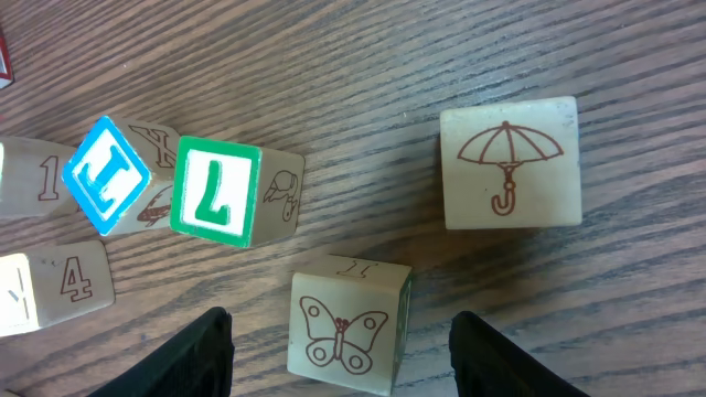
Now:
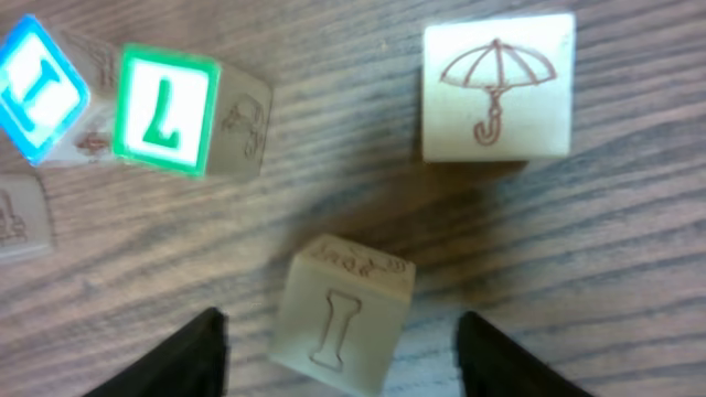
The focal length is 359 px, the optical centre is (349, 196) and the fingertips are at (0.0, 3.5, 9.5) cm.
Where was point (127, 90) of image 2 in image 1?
[183, 176]
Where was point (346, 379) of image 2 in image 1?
out of view
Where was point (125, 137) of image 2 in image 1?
[181, 215]
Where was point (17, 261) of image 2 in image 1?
[85, 318]
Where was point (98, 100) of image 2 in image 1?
[158, 182]
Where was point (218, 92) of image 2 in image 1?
[260, 173]
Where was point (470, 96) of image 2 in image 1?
[486, 171]
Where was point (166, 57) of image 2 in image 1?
[216, 147]
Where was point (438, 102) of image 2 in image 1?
[456, 176]
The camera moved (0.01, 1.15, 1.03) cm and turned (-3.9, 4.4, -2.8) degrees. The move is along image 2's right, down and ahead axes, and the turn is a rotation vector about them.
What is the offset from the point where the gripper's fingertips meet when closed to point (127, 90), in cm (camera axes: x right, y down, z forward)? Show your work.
Match in image 1: (183, 176)
Lens distortion: small
With the camera's turn undone = (183, 176) rotated by (3.9, -4.4, 2.8) degrees = (149, 141)
Shift in y = 141 − 90 = 51 px
Pixels from centre = 141 − 196 = -55 px
Depth = (focal length × move down − pixels from centre × move ahead) / shift = (359 × 1.15 − (-55) × 1.03) / 51 = (412.85 − (-56.65)) / 51 = 469.5 / 51 = 9.2 cm
Right of the camera = (x − centre x) × depth / focal length = (127 − 349) × 9.2 / 359 = -5.7 cm
Down from the camera = (y − centre y) × depth / focal length = (90 − 196) × 9.2 / 359 = -2.7 cm
Offset = (right, down, depth) − fingertips = (-5.7, -2.7, 9.2) − (0.0, 3.5, 9.5) = (-5.7, -6.2, -0.3) cm
If I closed now, would that point be between the fingertips? no
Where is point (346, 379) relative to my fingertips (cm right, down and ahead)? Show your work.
Match in image 1: out of view, so can't triangulate
Estimated depth ≈ 8.8 cm
Right of the camera = (x − centre x) × depth / focal length = (346 − 349) × 8.8 / 359 = -0.1 cm
Down from the camera = (y − centre y) × depth / focal length = (379 − 196) × 8.8 / 359 = 4.5 cm
Offset = (right, down, depth) − fingertips = (-0.1, 4.5, 8.8) − (0.0, 3.5, 9.5) = (-0.1, 1.0, -0.7) cm
If I closed now, would that point be between the fingertips? yes
